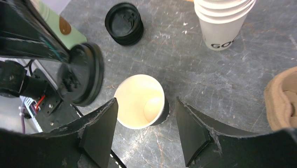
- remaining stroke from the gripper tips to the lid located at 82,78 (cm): 4.5
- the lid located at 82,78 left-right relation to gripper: left
